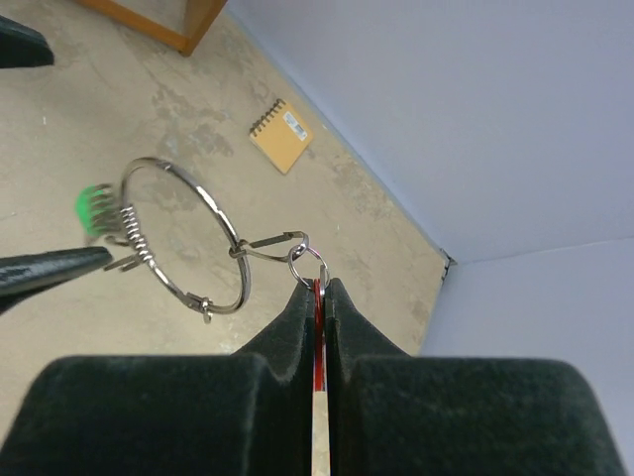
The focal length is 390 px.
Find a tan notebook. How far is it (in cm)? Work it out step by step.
Position in the image: (280, 133)
Opposite edges: (262, 115), (301, 153)
Apparent span = sqrt((301 - 262)^2 + (153 - 115)^2) = 54 px
Physical span: about 8.6 cm
Depth = focal length * physical span / apparent span = 390 * 8.6 / 54 = 62.1 cm
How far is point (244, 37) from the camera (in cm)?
62.6
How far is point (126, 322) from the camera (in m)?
0.44
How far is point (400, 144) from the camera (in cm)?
71.5
